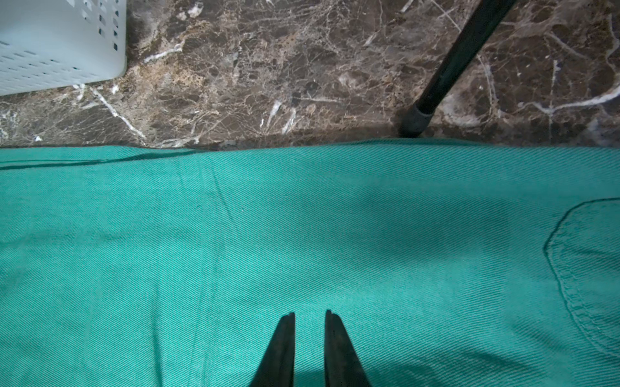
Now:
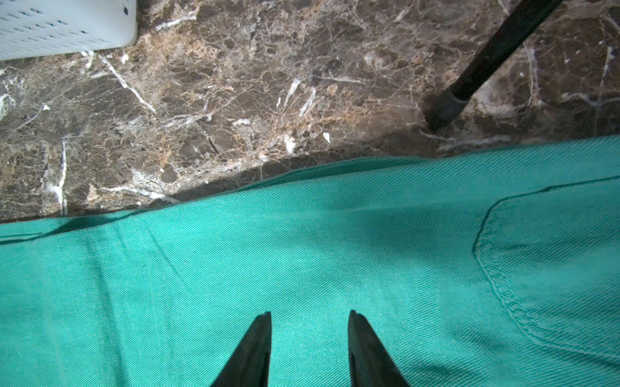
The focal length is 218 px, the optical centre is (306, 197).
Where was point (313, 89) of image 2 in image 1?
[293, 109]
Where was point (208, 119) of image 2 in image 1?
[196, 142]
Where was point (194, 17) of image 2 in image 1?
[180, 49]
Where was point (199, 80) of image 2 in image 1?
[186, 106]
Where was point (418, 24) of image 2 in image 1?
[385, 46]
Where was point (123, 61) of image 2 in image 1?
[113, 92]
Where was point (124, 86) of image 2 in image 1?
[114, 115]
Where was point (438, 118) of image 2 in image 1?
[407, 130]
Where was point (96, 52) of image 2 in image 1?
[87, 85]
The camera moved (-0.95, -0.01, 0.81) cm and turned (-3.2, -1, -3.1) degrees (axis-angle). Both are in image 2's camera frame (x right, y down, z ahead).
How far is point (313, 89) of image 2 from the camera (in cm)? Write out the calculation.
In image 1: (293, 109)
Lens distortion: small, but non-square pixels can throw off triangulation
Depth ≈ 17.7 cm
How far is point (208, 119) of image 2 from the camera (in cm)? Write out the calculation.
In image 1: (196, 142)
Lens distortion: small
With the camera's turn undone = (196, 142) rotated by (3.2, 1, 3.1) degrees = (202, 124)
Shift in x = 202 − 208 = -6 px, too small to triangulate
Depth ≈ 19.2 cm
